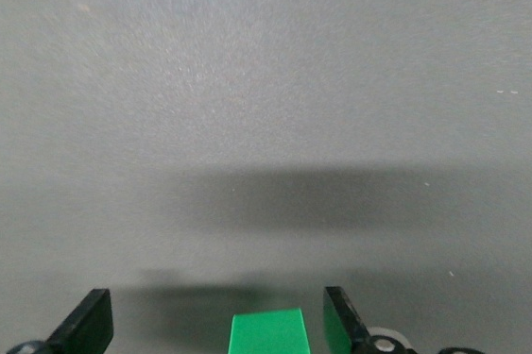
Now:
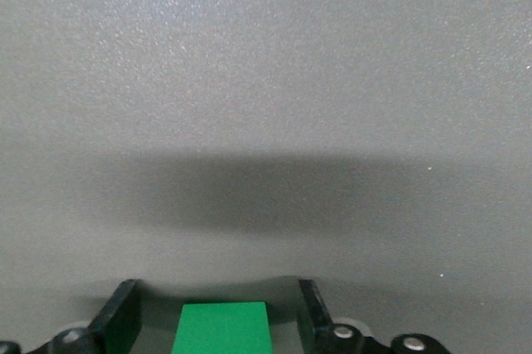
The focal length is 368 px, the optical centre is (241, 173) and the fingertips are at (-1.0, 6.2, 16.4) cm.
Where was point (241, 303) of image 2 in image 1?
[280, 312]
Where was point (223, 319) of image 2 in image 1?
[266, 325]
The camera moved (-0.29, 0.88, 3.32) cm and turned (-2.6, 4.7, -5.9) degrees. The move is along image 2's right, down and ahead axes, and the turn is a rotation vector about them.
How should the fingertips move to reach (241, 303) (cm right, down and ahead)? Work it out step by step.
In image 1: (280, 312)
Lens distortion: small
Corrected for the turn = (280, 312) rotated by (2.6, -4.7, 5.9) degrees = (236, 294)
Parallax in y = 294 - 303 = -9 px, too small to triangulate
Depth ≈ 14.9 cm
Right of the camera = (x - centre x) * depth / focal length = (241 - 241) * 14.9 / 368 = 0.0 cm
Down from the camera = (y - centre y) * depth / focal length = (303 - 173) * 14.9 / 368 = 5.3 cm
From the fingertips = (right, down, depth) - fingertips = (0.0, 5.3, 14.9) - (-1.0, 6.2, 16.4) = (1.0, -0.9, -1.5) cm
Between the fingers? maybe
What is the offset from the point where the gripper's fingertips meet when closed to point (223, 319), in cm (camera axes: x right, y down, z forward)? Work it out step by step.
In image 1: (266, 325)
Lens distortion: small, but the point shifts too little to triangulate reliably
Depth ≈ 13.9 cm
Right of the camera = (x - centre x) * depth / focal length = (223 - 241) * 13.9 / 368 = -0.7 cm
Down from the camera = (y - centre y) * depth / focal length = (319 - 173) * 13.9 / 368 = 5.5 cm
From the fingertips = (right, down, depth) - fingertips = (-0.7, 5.5, 13.9) - (-1.0, 6.2, 16.4) = (0.3, -0.7, -2.5) cm
Between the fingers? yes
